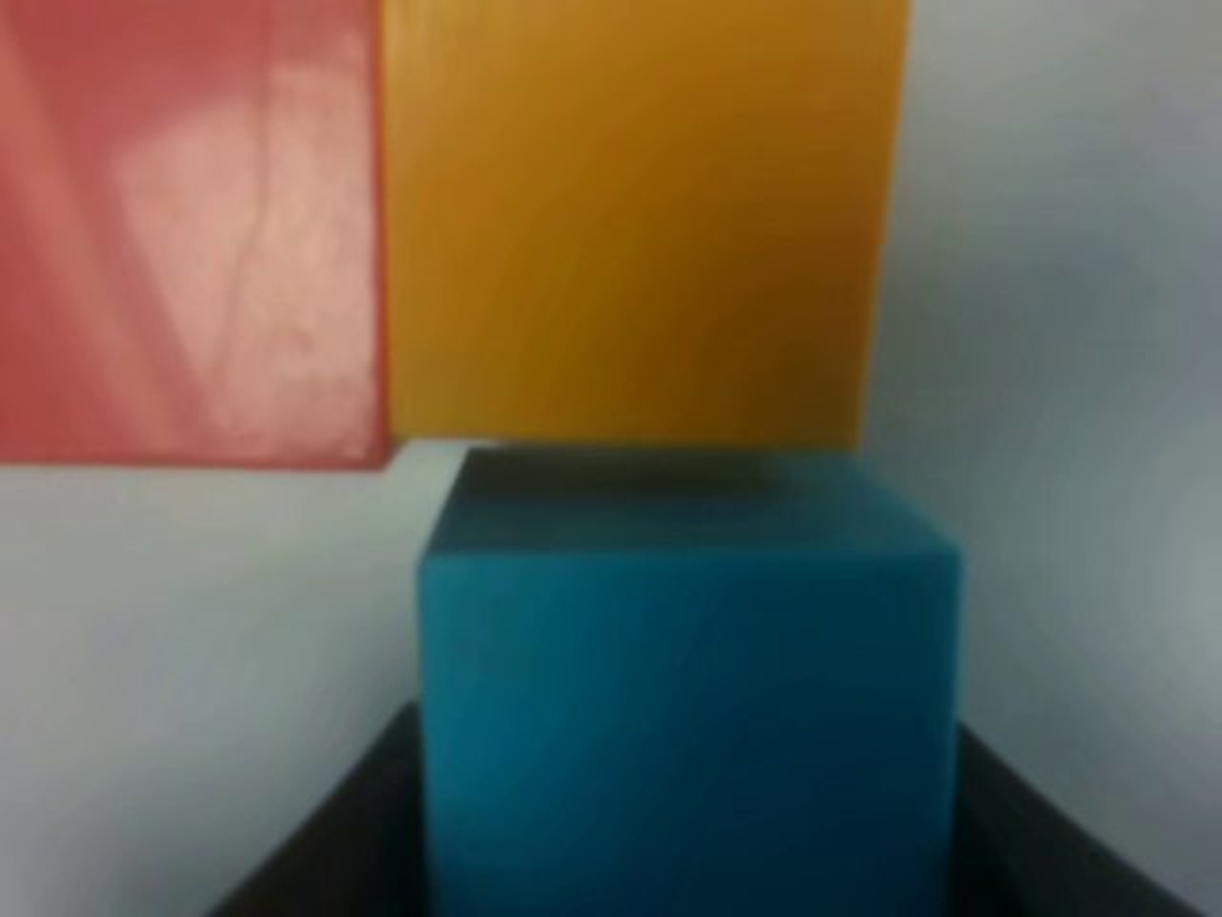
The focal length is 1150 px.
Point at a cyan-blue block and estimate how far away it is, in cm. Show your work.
Position in the image: (690, 654)
Opposite edges: (422, 682), (955, 682)
Apparent size = 955 - 422 = 533 px
Physical size ≈ 4.1 cm
Distance from the camera = focal length * physical size / apparent size = 1150 * 4.1 / 533 = 8.8 cm
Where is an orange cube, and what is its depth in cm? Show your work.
Position in the image: (638, 186)
Opposite edges: (388, 223), (883, 223)
Apparent size = 883 - 388 = 495 px
Physical size ≈ 3.9 cm
Distance from the camera = focal length * physical size / apparent size = 1150 * 3.9 / 495 = 9.1 cm
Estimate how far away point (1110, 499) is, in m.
0.135
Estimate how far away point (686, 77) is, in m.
0.090
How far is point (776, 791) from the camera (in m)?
0.091
